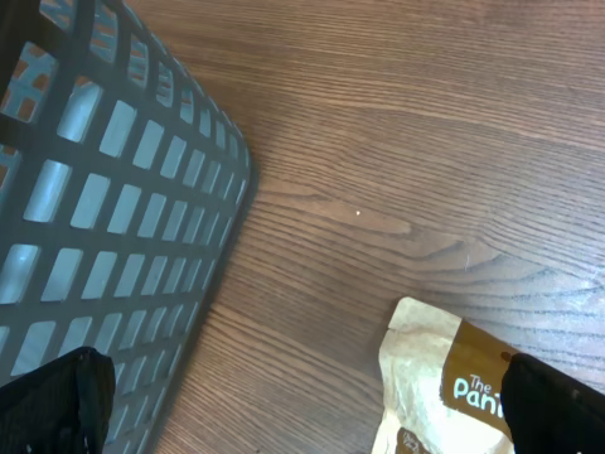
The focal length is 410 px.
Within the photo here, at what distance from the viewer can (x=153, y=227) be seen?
0.24 m

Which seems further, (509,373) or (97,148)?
(97,148)

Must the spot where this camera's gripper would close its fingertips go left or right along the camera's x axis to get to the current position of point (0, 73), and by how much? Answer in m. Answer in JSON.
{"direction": "left", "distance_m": 0.098}

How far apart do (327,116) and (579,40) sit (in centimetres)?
19.8

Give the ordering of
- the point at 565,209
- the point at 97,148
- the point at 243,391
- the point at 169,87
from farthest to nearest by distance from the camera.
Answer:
the point at 243,391 > the point at 565,209 > the point at 169,87 > the point at 97,148

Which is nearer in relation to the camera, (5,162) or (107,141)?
(5,162)

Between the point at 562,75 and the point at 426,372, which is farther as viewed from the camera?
the point at 562,75

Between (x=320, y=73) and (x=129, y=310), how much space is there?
256 millimetres

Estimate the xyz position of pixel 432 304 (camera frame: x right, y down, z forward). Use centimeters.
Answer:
(9.8, 5.8, 30.7)

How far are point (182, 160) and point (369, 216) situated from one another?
0.16 m

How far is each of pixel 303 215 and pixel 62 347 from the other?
8.10 inches

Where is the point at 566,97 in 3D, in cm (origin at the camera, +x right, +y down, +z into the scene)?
(19.4, -9.5, 29.8)

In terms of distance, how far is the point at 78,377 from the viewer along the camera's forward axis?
0.279 ft

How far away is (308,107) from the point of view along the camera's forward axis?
1.207ft

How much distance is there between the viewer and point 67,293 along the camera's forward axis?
19.3 cm

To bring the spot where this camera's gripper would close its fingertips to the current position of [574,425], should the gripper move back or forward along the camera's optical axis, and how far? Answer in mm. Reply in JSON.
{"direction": "back", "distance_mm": 24}

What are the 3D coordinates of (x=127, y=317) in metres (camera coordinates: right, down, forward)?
(-0.104, 0.054, 0.244)

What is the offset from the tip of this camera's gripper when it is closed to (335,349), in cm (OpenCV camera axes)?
(2.7, 6.5, 23.2)

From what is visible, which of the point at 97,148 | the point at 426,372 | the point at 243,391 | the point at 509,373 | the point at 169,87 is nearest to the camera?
the point at 509,373

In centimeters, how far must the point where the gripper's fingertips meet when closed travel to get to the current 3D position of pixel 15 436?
5.5

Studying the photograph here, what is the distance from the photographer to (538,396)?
0.267 ft

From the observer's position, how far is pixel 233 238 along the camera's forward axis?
0.37 meters

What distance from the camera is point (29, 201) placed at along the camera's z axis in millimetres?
158

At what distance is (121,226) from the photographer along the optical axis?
21.1cm

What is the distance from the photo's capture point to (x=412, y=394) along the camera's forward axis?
0.27 meters

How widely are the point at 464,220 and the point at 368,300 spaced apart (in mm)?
96

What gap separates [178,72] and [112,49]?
53 millimetres
